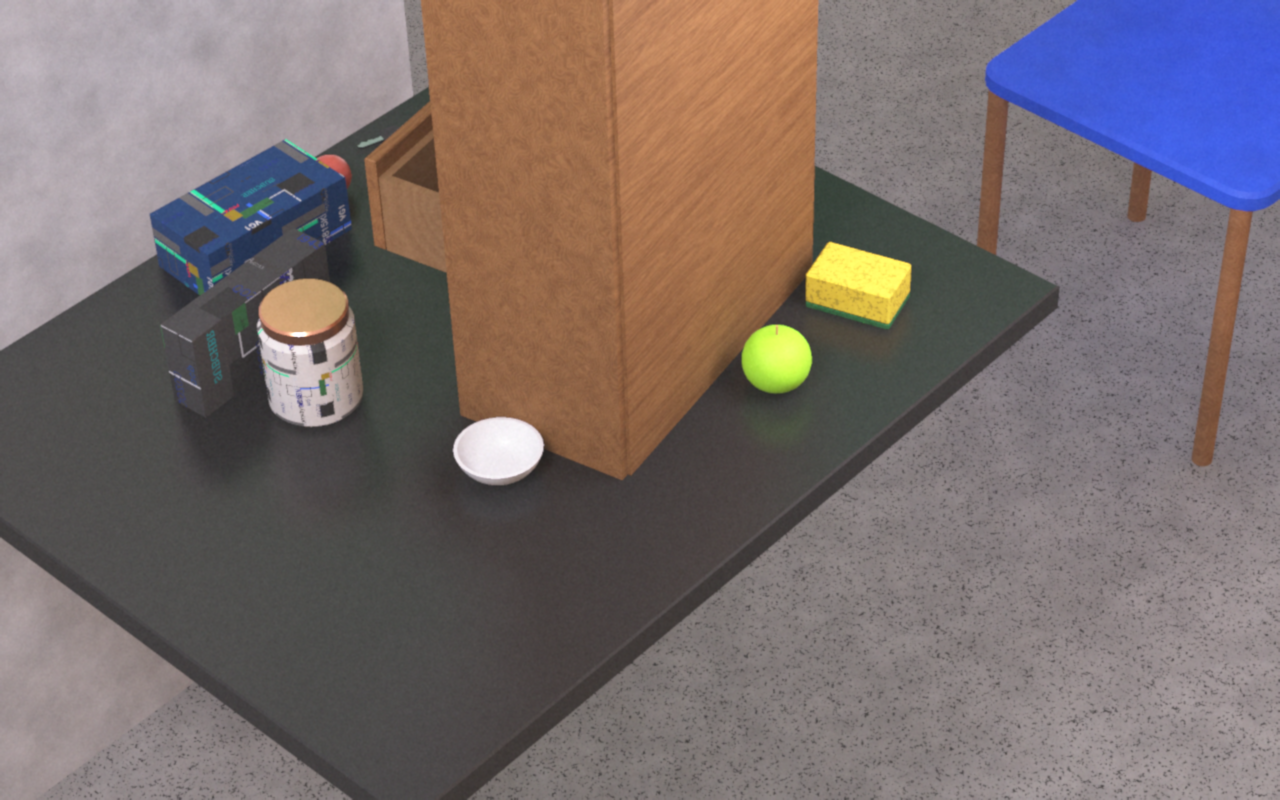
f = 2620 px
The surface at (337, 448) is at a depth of 235cm.
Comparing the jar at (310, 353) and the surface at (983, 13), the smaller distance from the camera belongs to the jar at (310, 353).
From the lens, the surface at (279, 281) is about 239cm away.
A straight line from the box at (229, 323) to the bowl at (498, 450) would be 27cm long.
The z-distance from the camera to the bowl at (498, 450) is 233cm.
